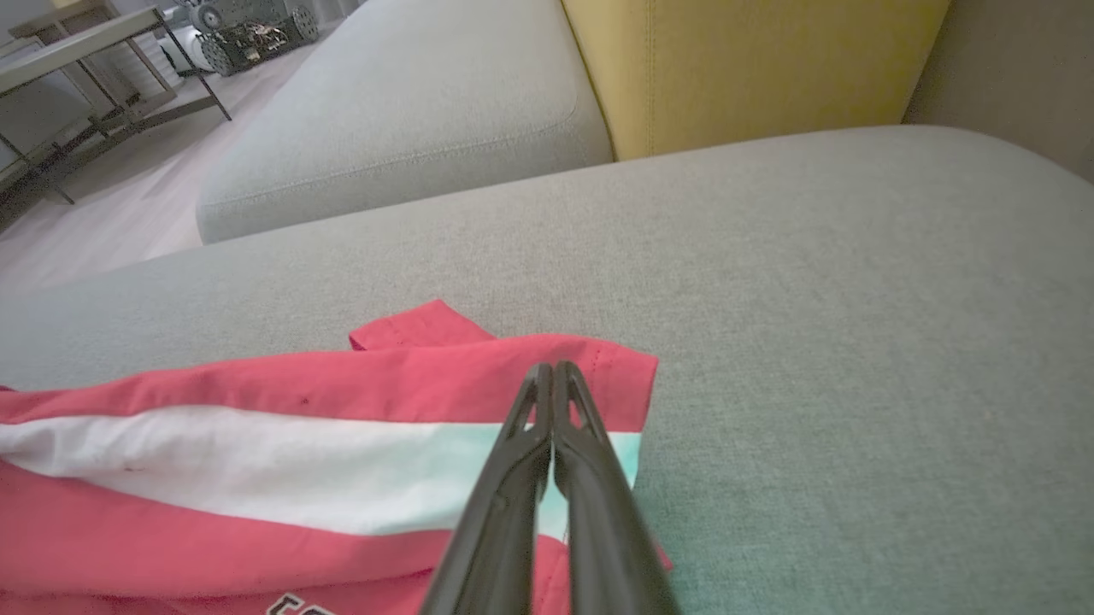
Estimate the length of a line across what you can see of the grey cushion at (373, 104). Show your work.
Physical span ≈ 49.8 cm
Edges: (245, 130), (581, 62)
Span in pixels = sqrt((581 - 245)^2 + (130 - 62)^2) = 343 px
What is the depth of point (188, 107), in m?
1.841
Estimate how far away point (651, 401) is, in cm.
18.4
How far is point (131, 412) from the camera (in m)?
0.136
